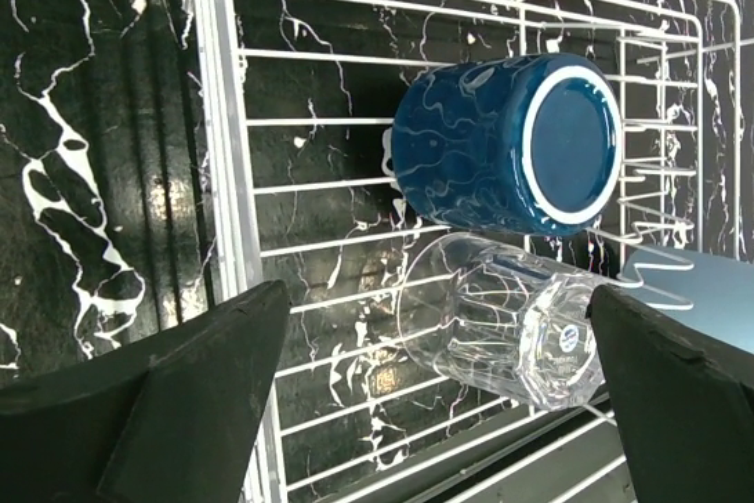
- How far to the side of the end effector does the blue cup at (507,145) lie?
- Right by 1.1 inches
- From the tips of the fingers, how far forward along the approach axis is the rack at (443,4)?
- Approx. 9.1 inches
- The blue cup at (507,145): how far in front of the fingers, along the direction the hand points?
- Approx. 3.4 inches
